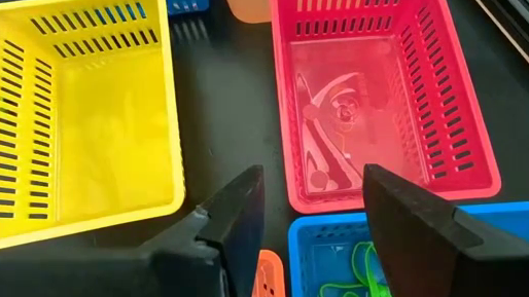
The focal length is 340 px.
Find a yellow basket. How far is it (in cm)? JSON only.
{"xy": [76, 165], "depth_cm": 23.3}
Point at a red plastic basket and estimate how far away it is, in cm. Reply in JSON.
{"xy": [378, 102], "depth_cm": 25.1}
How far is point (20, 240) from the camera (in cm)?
16.6
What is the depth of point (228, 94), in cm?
25.7
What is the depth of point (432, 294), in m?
0.07
